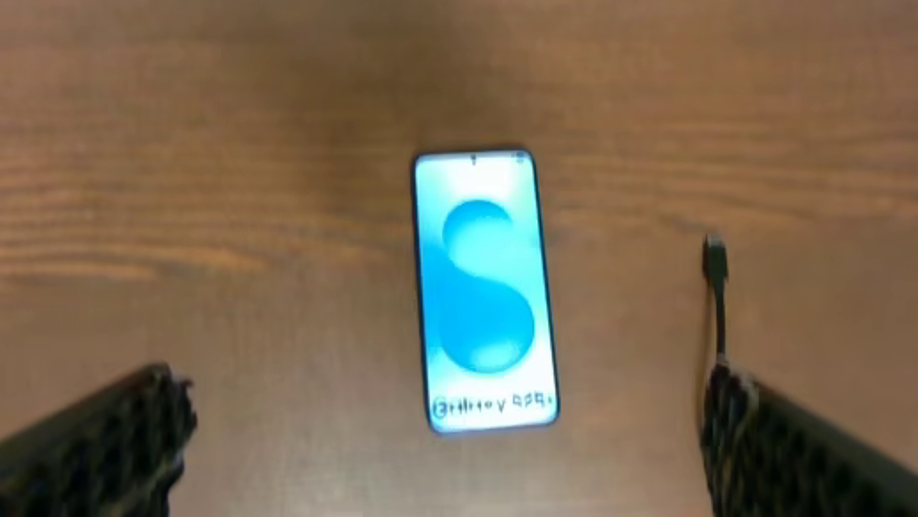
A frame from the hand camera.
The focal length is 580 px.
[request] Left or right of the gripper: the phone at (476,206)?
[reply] right
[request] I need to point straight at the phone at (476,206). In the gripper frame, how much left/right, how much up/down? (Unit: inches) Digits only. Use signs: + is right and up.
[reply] 0.6, -3.2
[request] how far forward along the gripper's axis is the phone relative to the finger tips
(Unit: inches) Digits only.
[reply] 9.2
